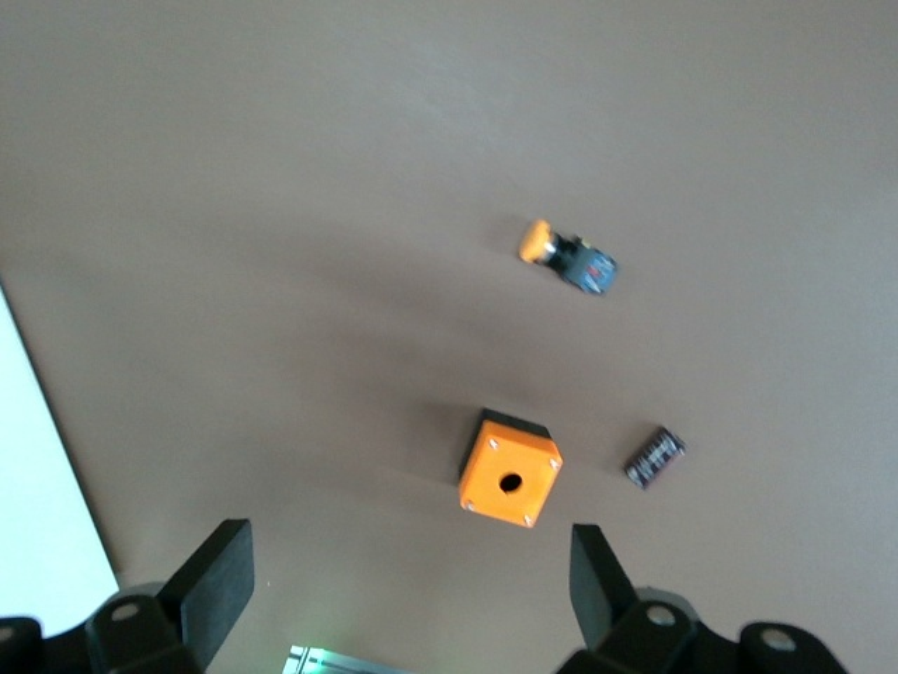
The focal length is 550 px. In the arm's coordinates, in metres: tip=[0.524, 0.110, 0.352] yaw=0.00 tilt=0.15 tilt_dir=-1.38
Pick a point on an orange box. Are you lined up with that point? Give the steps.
Orange box: at (511, 476)
Going straight down, the gripper lands at: (425, 302)
Gap right in the picture ≈ 0.077 m
Gap up in the picture ≈ -0.158 m
Picture right, in the arm's axes = (cos(yaw), sin(yaw)) = (cos(0.00), sin(0.00)) = (1.000, 0.000)
Picture up, in the arm's axes = (-sin(yaw), cos(yaw)) = (0.000, 1.000)
Move = gap right · picture right + gap up · picture up = 0.077 · (1.000, 0.000) + (-0.158) · (0.000, 1.000) = (0.077, -0.158) m
New position = tip + move = (0.524, 0.110) + (0.077, -0.158) = (0.601, -0.048) m
Length of the move = √(0.077² + (-0.158)²) = 0.176 m
Lined up (within 0.02 m)? 0.176 ≥ 0.02, so no
